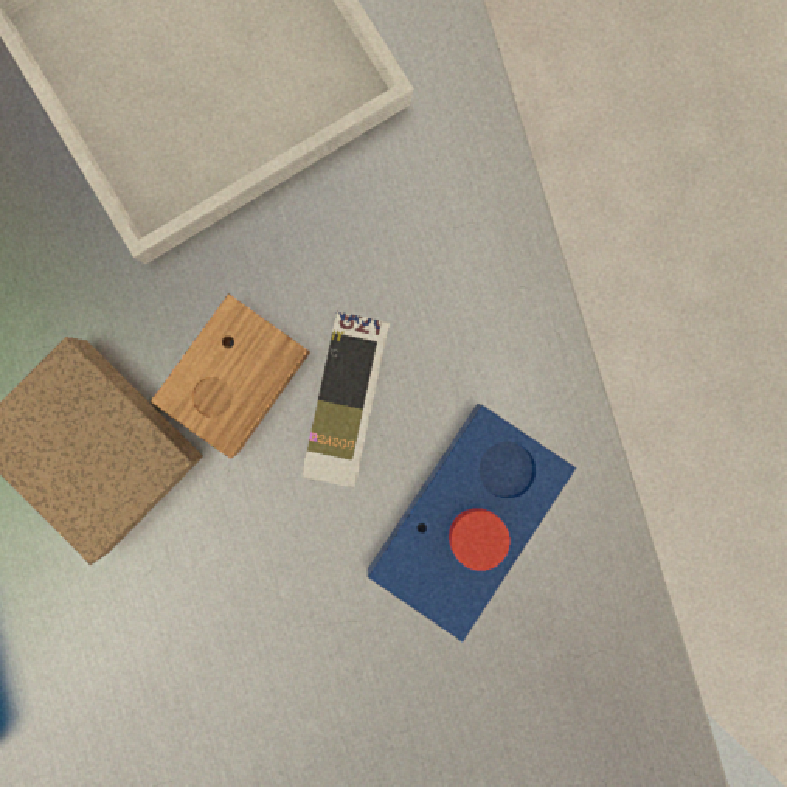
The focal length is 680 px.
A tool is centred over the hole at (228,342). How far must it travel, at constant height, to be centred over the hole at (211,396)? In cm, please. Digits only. 2.9
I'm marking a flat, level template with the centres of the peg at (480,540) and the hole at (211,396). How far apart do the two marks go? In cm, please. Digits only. 15.2
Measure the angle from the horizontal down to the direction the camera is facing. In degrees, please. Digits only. 86
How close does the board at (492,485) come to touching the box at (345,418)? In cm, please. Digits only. 3.2
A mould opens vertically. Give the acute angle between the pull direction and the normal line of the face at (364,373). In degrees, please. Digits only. 0
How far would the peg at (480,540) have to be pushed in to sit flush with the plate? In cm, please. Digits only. 0.9
